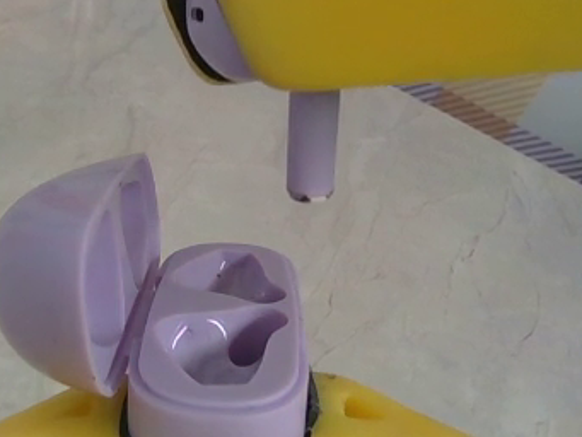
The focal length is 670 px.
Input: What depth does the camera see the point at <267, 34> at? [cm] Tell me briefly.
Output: The depth is 6.9cm.
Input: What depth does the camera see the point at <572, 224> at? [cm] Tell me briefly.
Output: The depth is 61.5cm.
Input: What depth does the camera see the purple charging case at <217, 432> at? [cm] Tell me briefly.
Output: The depth is 6.7cm.
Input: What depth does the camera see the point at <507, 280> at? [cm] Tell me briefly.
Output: The depth is 53.2cm.
